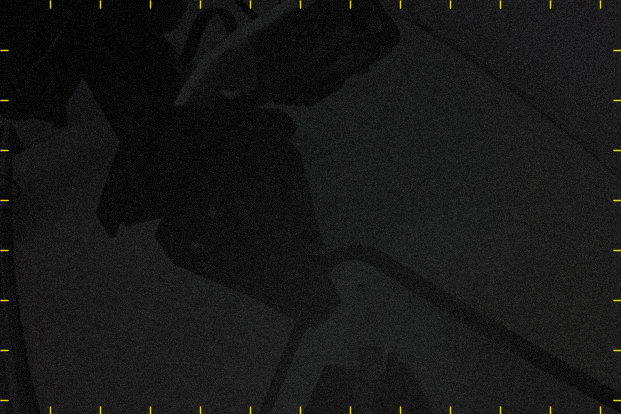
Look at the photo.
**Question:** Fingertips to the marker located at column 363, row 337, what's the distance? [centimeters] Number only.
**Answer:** 1.5

